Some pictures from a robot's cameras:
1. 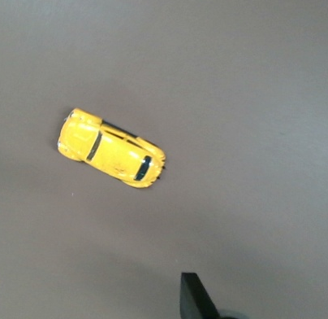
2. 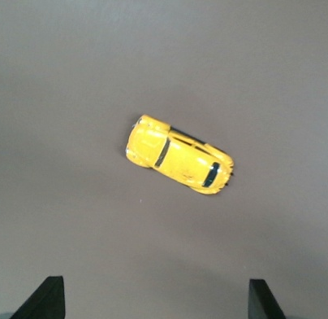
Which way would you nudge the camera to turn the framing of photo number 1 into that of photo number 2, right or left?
Left

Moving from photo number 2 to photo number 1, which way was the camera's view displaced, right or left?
Right

